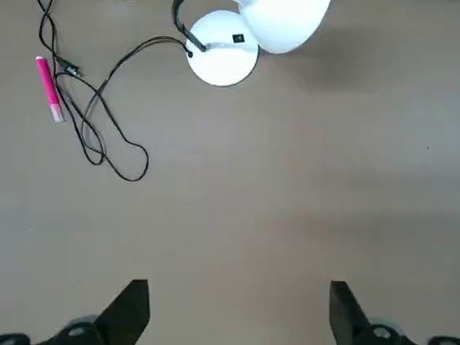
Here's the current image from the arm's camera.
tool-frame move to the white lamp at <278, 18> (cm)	2.6 right, 19.9 up, 18.7 forward
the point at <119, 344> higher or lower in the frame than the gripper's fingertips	lower
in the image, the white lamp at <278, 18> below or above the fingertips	above
